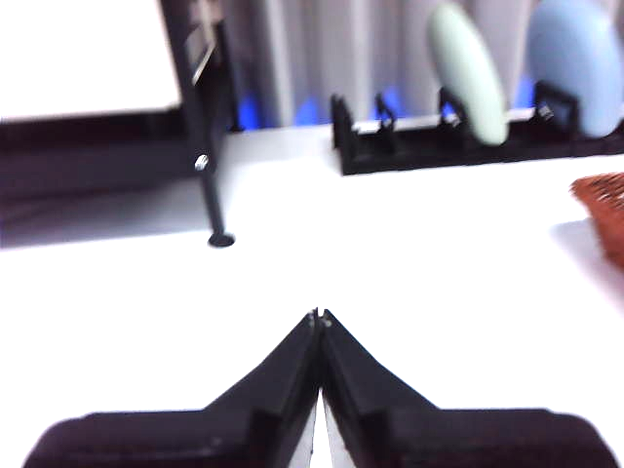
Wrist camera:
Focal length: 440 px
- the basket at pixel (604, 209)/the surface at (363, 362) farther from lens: basket at pixel (604, 209)
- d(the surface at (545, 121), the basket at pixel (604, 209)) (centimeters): 36.5
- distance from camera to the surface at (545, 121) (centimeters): 66.4
